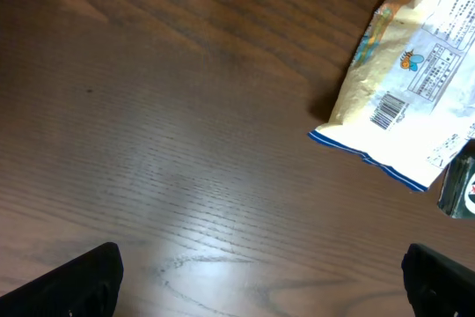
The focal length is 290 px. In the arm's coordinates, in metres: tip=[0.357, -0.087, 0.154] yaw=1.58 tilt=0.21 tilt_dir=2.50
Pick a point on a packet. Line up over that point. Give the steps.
Packet: at (446, 53)
Going straight down, the gripper lands at: (235, 144)
Gap right in the image ~ 0.152 m
Gap up in the image ~ 0.077 m
Image right, in the arm's axes = (cos(yaw), sin(yaw)) = (cos(1.58), sin(1.58)) = (-0.009, 1.000)
Image up, in the arm's axes = (-sin(yaw), cos(yaw)) = (-1.000, -0.009)
Move = gap right * image right + gap up * image up = 0.152 * (-0.009, 1.000) + 0.077 * (-1.000, -0.009) = (-0.078, 0.151) m
Goal = tip + move = (0.357, -0.087) + (-0.078, 0.151) = (0.279, 0.064) m
Distance to move = sqrt((-0.078)**2 + 0.151**2) = 0.170 m
Lined up before the move (within 0.02 m)? 0.170 >= 0.02, so no
